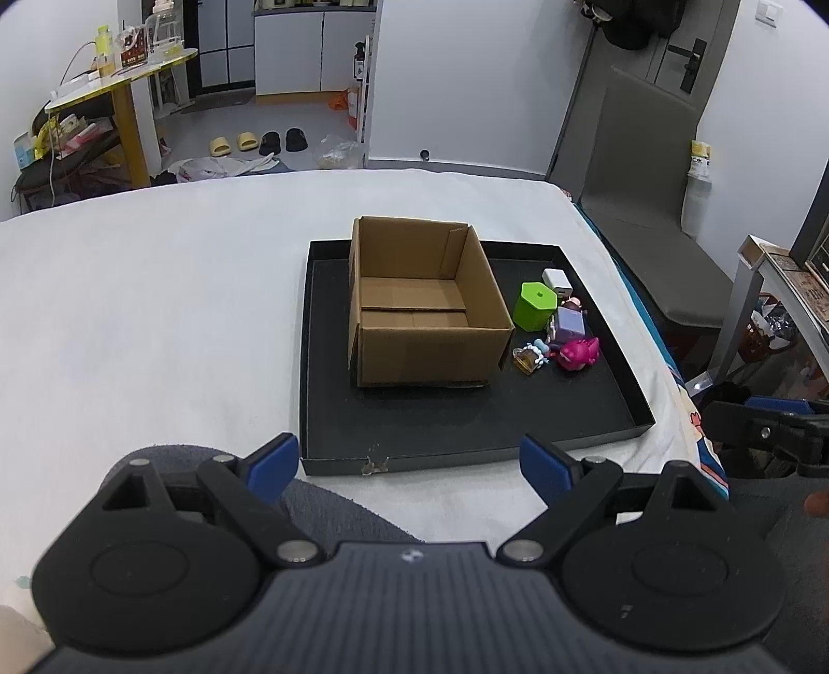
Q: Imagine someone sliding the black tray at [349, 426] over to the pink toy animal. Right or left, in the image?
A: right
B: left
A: A
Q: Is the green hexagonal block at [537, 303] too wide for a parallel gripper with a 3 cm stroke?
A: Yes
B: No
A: A
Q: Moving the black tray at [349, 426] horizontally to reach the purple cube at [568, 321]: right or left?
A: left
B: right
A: B
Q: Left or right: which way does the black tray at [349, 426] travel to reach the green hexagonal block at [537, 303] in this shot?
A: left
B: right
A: B
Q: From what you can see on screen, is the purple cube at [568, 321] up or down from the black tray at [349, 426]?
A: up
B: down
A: A
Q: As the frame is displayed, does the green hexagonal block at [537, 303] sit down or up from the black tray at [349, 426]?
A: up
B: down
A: A
